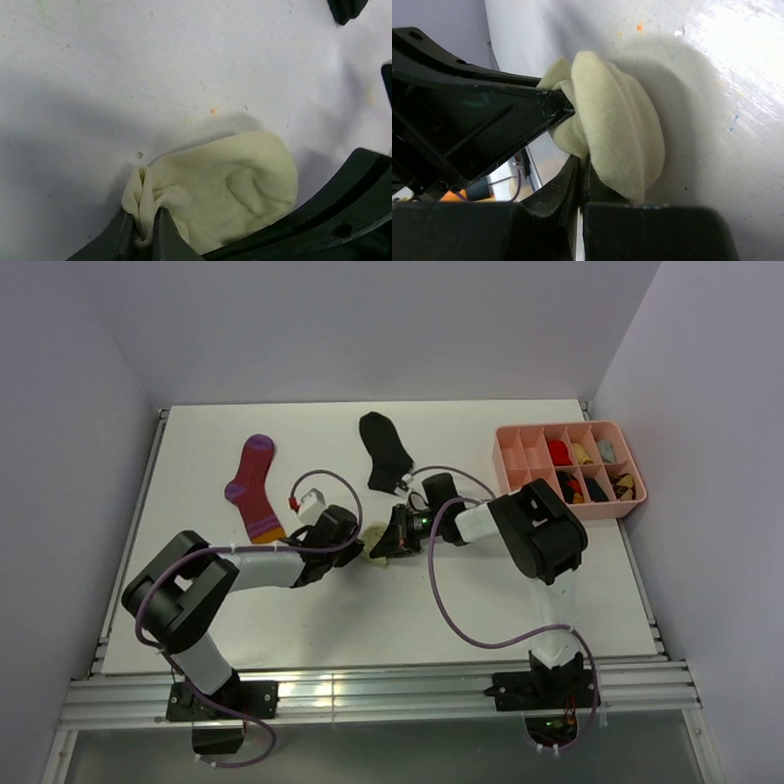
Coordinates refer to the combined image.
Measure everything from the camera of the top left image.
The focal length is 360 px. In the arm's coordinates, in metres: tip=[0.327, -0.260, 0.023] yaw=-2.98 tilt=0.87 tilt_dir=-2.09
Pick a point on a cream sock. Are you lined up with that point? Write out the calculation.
Cream sock: at (236, 188)
Spot straight below the gripper: (131, 205)
Error right in the image ≈ 0.047 m
Error up in the image ≈ 0.006 m
Image right, in the arm's axes = (cos(yaw), sin(yaw)) = (cos(-2.98), sin(-2.98)) = (-0.987, -0.161)
Image up, in the arm's axes = (-sin(yaw), cos(yaw)) = (0.161, -0.987)
Move = error right × image right + error up × image up = 0.047 × (-0.987, -0.161) + 0.006 × (0.161, -0.987) = (-0.045, -0.013) m
Goal = tip + move = (0.327, -0.260) + (-0.045, -0.013) = (0.282, -0.273) m
Length of the move = √((-0.045)² + (-0.013)²) = 0.047 m
Lined up (within 0.02 m)? 0.047 ≥ 0.02, so no
